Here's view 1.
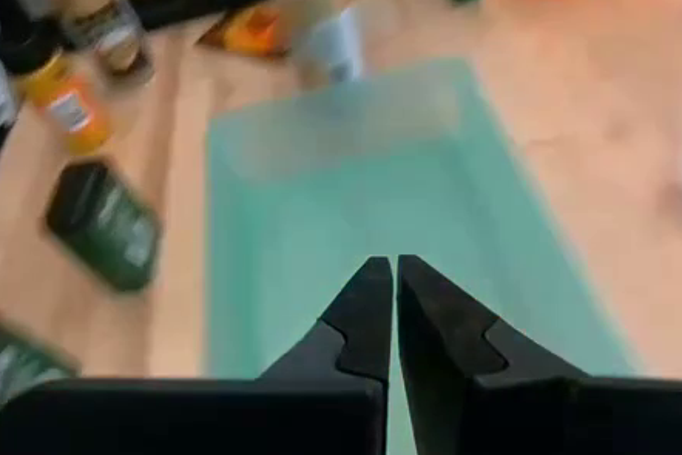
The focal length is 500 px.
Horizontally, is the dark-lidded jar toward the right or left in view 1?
left
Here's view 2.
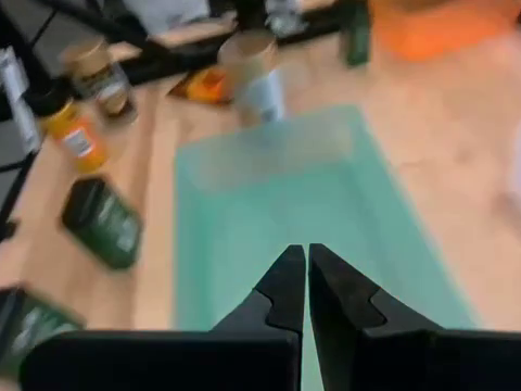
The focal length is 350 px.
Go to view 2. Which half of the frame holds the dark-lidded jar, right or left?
left
